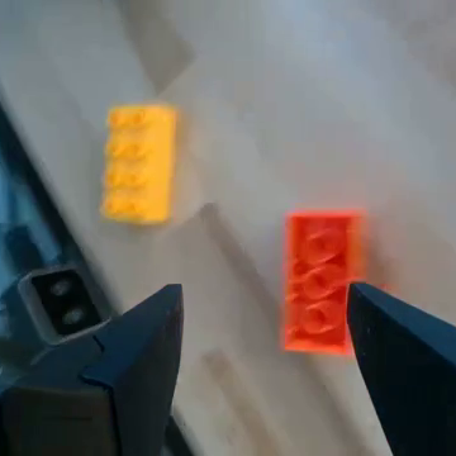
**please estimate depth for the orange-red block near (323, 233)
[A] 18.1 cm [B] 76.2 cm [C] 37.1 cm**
[A] 18.1 cm

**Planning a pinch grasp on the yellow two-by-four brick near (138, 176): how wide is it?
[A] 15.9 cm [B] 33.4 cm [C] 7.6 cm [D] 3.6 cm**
[D] 3.6 cm

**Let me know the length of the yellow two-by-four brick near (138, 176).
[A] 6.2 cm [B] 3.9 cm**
[A] 6.2 cm

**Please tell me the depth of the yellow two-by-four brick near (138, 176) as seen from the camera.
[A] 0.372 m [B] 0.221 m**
[B] 0.221 m

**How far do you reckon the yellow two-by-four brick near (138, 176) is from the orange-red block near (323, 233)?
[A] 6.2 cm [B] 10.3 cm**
[B] 10.3 cm

